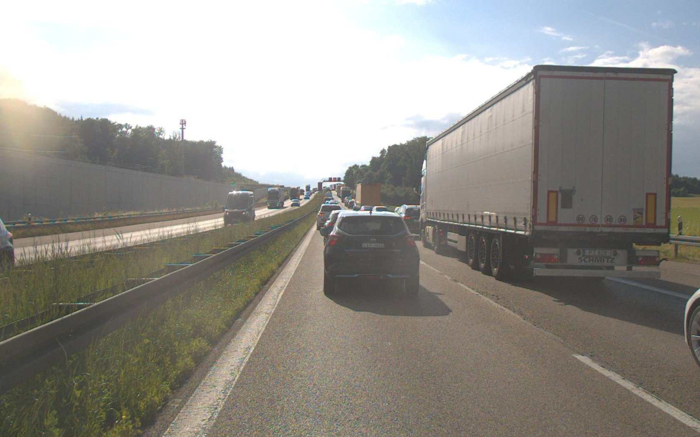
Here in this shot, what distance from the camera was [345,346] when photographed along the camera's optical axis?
298 inches

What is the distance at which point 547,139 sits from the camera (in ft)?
40.0

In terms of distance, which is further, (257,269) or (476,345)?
(257,269)

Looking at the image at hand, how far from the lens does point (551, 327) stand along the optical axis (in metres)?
8.93

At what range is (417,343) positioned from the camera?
306 inches

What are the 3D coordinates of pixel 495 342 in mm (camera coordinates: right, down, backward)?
(1703, 1374, -7887)

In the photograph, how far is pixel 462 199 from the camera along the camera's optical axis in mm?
18944

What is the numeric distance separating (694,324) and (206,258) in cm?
769

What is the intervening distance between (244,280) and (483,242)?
7.00m

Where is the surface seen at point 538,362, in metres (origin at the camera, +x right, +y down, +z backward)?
(1.91, 1.38, -6.83)

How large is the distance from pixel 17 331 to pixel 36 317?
1.66 feet

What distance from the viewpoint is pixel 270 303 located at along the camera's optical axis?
35.8ft

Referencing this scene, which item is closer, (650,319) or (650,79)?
(650,319)

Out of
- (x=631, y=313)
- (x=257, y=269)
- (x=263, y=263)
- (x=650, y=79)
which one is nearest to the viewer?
(x=631, y=313)

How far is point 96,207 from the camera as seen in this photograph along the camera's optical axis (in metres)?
71.9

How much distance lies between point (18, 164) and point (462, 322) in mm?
52903

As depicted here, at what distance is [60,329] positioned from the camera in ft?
15.1

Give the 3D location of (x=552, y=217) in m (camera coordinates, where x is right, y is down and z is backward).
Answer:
(3.66, -0.02, -12.18)

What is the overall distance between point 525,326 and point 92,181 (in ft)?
224

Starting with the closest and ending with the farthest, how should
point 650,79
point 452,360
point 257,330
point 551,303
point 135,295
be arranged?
point 135,295, point 452,360, point 257,330, point 551,303, point 650,79

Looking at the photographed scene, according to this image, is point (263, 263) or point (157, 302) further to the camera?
point (263, 263)

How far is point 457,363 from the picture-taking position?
6827mm

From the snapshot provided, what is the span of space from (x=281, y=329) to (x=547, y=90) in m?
6.70
